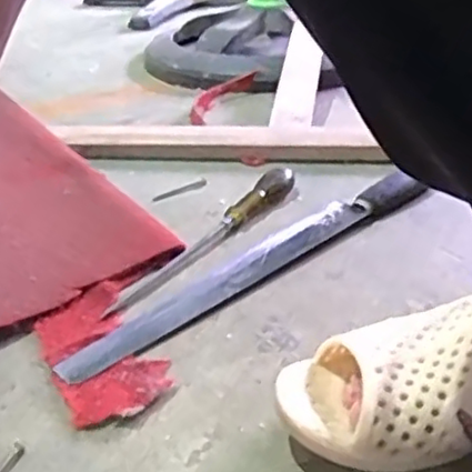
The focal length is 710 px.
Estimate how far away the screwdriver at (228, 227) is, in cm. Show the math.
Opposite edges: (123, 311), (291, 169)
True size across the line of sight ~ 21.2 cm
Size in the image = sqrt((291 - 123)**2 + (311 - 169)**2) = 220 px
Distance = focal length * true size / size in the image = 710 * 21.2 / 220 = 68.4 cm
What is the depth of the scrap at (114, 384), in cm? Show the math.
Opposite edges: (76, 297), (132, 417)
True size across the line of sight ~ 10.1 cm
Size in the image = sqrt((132 - 76)**2 + (417 - 297)**2) = 132 px
Distance = focal length * true size / size in the image = 710 * 10.1 / 132 = 54.3 cm
